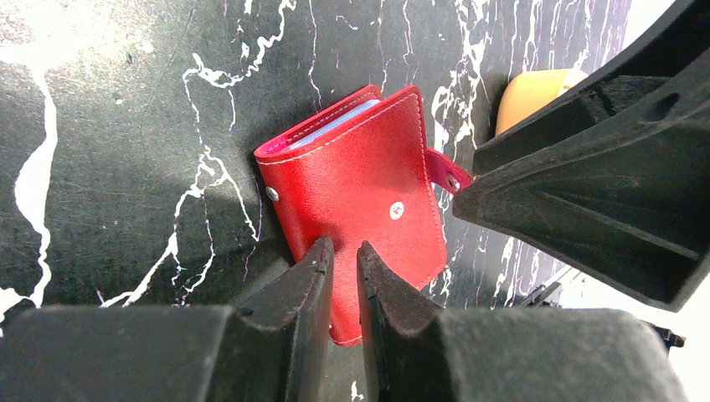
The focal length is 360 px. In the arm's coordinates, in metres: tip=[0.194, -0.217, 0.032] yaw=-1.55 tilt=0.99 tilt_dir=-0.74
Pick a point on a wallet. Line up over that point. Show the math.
Wallet: pixel (351, 167)
Going straight down, the gripper lands at: (339, 246)
Error right in the image ≈ 0.003 m
Error up in the image ≈ 0.033 m
Image right, in the arm's axes = (cos(yaw), sin(yaw)) = (cos(-1.55), sin(-1.55)) = (0.021, -1.000)
Image up, in the arm's axes = (-sin(yaw), cos(yaw)) = (1.000, 0.021)
Move = error right × image right + error up × image up = 0.003 × (0.021, -1.000) + 0.033 × (1.000, 0.021) = (0.033, -0.002) m
Target = tip + move = (0.194, -0.217) + (0.033, -0.002) = (0.227, -0.219) m
Distance to move = √(0.033² + (-0.002)²) = 0.033 m
Lined up already (within 0.02 m)? 0.033 ≥ 0.02, so no
